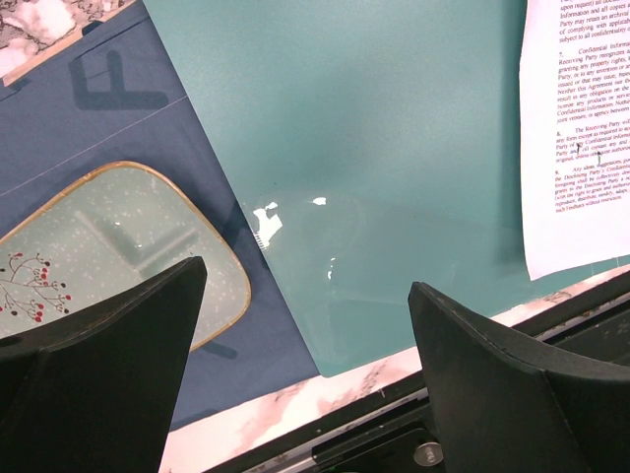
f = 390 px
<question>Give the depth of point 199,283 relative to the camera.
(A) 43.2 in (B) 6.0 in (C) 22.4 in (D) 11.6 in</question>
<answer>(B) 6.0 in</answer>
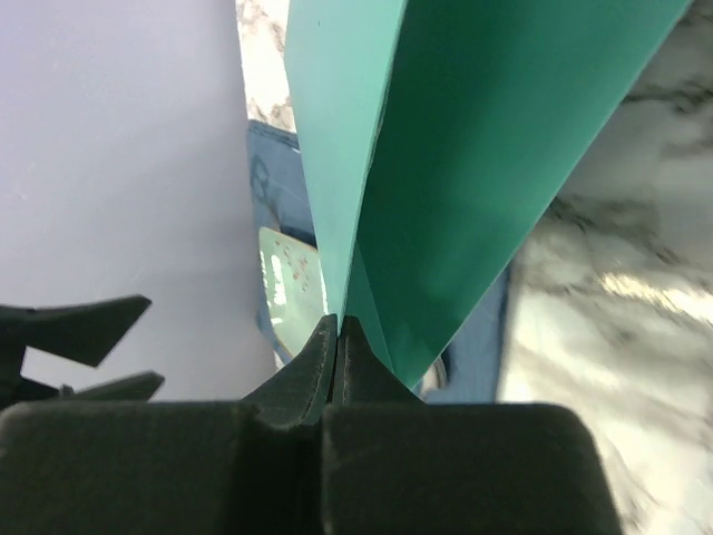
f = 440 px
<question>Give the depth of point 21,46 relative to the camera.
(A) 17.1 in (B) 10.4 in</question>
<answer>(A) 17.1 in</answer>
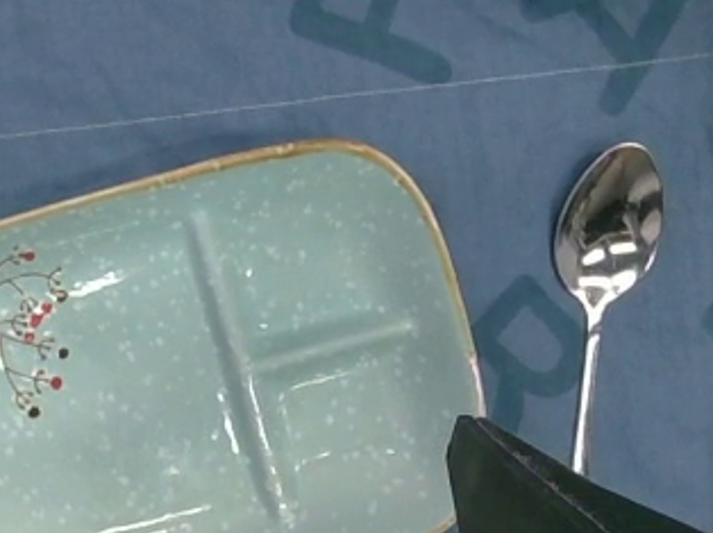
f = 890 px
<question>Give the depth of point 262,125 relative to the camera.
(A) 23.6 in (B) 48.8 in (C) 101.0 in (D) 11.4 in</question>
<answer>(D) 11.4 in</answer>
